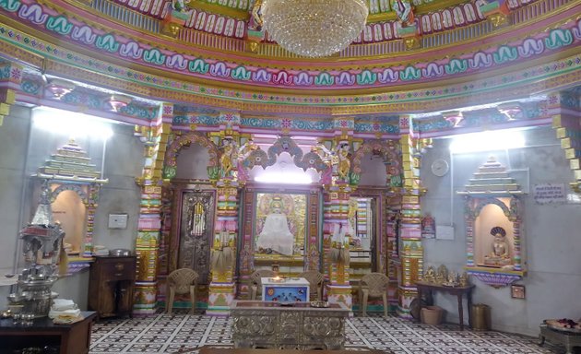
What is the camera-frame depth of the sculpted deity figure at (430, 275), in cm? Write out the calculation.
Opposite edges: (429, 265), (429, 283)
Real size across the view: about 37.0 cm
Apparent size = 283 - 265 = 18 px
Focal length: about 400 px
Depth = focal length * real size / apparent size = 400 * 37.0 / 18 = 822.2 cm
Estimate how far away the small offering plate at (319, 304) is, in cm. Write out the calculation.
Opposite edges: (309, 303), (329, 304)
Real size across the view: about 29.6 cm
Apparent size = sqrt((329 - 309)^2 + (304 - 303)^2) = 20 px
Depth = focal length * real size / apparent size = 400 * 29.6 / 20 = 592.0 cm
